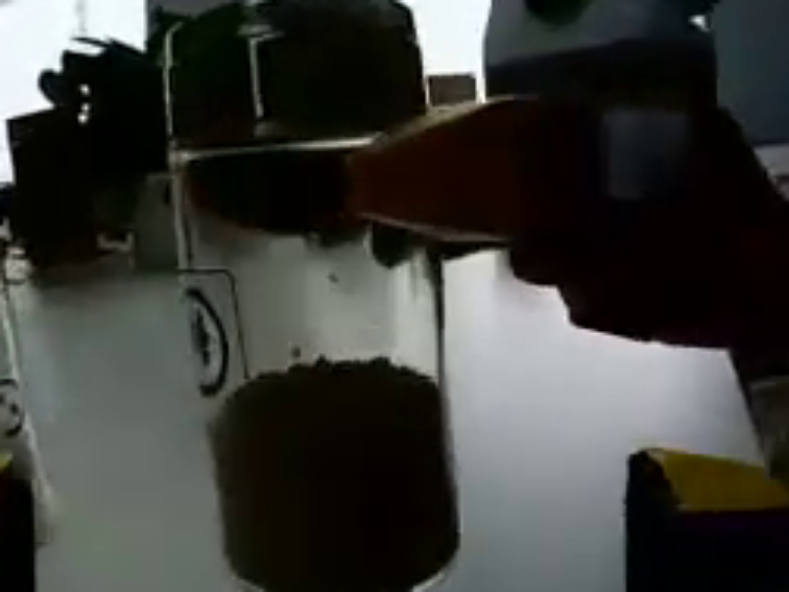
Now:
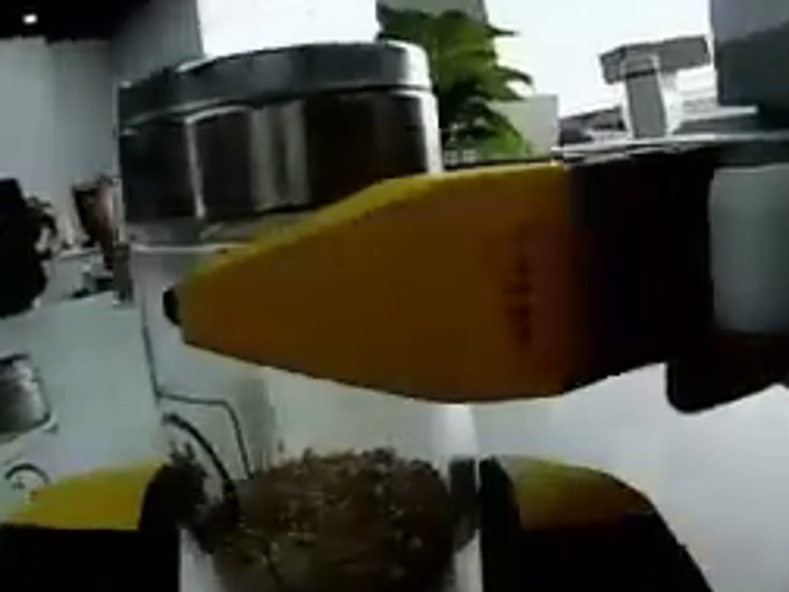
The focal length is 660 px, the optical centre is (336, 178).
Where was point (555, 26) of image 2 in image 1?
hidden
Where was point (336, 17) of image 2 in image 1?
[106, 14]
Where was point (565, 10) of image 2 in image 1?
hidden
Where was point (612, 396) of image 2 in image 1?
hidden
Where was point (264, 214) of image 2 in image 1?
moved
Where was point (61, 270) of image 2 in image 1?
out of view
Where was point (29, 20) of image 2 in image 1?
out of view
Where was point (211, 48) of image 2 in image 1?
out of view
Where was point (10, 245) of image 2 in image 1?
out of view
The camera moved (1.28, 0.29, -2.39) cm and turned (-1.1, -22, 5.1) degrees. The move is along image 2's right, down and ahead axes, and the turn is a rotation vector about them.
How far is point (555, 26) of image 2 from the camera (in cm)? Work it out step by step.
In image 1: hidden, so can't triangulate
Depth ≈ 247.9 cm
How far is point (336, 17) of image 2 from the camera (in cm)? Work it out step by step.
In image 1: (106, 14)
Lens distortion: too large to triangulate
Depth ≈ 340.6 cm
